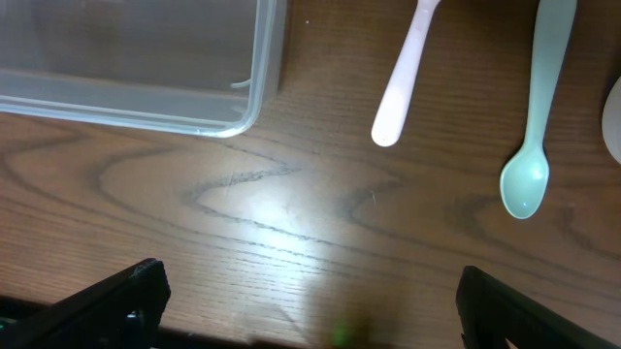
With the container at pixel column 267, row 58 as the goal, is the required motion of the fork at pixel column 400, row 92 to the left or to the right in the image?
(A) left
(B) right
A

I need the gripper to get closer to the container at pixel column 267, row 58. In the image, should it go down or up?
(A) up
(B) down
A

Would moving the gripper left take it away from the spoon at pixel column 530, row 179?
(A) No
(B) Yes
B

